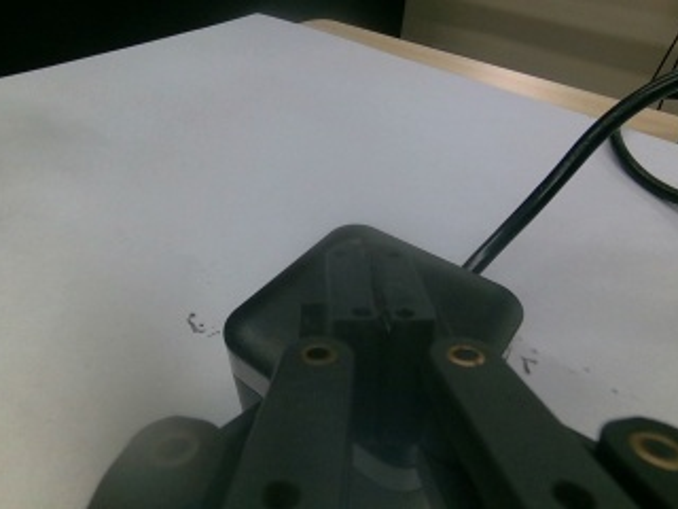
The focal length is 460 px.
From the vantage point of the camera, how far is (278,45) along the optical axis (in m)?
0.447

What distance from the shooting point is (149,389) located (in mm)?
163

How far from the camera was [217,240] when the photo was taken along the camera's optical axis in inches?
8.91

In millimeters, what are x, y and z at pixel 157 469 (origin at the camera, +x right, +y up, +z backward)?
(-20, -24, -51)

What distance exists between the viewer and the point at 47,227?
0.234 meters

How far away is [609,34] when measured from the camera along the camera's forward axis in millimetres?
1187

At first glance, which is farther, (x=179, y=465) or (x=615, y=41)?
(x=615, y=41)

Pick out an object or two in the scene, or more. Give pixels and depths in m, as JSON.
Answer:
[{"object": "black power adapter", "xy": [477, 304], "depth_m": 0.099}]

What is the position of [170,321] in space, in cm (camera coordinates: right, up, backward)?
(-7.0, -2.8, -18.8)

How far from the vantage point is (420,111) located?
33.3 cm

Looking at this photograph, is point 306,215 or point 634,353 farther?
point 306,215

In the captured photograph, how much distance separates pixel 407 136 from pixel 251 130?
106 mm

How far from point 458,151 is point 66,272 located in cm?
22.9

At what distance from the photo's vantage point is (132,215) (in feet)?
0.795

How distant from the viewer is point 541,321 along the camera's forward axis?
18.9 centimetres

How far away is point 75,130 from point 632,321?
13.78 inches

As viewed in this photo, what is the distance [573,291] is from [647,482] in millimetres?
166

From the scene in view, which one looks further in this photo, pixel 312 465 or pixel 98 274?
pixel 98 274
